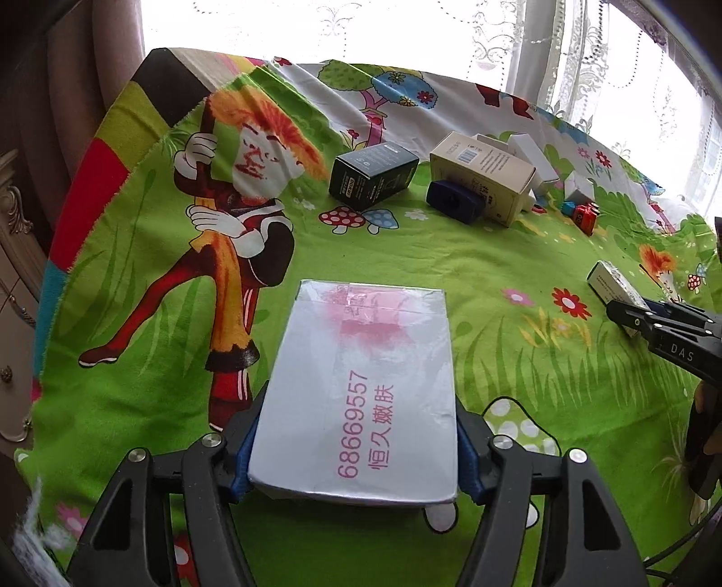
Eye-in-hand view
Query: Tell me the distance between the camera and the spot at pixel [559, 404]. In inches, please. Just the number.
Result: 4.7
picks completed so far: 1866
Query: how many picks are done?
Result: 1866 picks
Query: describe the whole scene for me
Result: A black gripper is holding a white box with pink printing over a bright green cartoon-print cloth. Several small boxes and a red toy-like item sit further back, and a second gripper marked DAS is at the right by another small box. Behind it all are sheer white curtains with light coming through.
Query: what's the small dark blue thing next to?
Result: It's right next to the beige box with the barcode.
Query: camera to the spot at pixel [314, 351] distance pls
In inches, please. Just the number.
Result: 3.9
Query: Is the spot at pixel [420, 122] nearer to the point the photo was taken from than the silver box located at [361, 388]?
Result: No.
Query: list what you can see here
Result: A white box with pink print, a black box, a beige box, a small dark blue item, some small white boxes, a small red and blue item, two black grippers, a cartoon-print cloth, curtains and part of some carved furniture.
